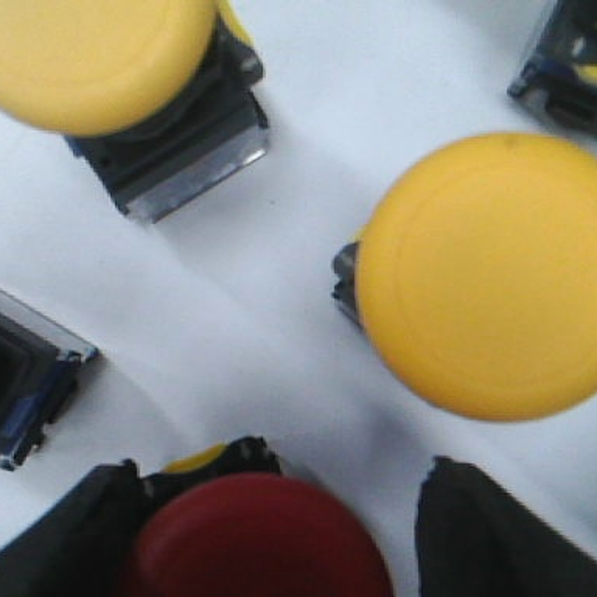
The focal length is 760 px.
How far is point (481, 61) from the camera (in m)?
0.173
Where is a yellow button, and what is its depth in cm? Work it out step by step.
Location: (506, 272)
Opposite edges: (506, 134), (506, 420)
Apparent span = 420 - 134 = 286 px
Physical span ≈ 3.7 cm
Distance = focal length × physical span / apparent span = 760 × 3.7 / 286 = 9.8 cm
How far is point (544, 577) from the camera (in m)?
0.083
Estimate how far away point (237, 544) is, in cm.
10.1
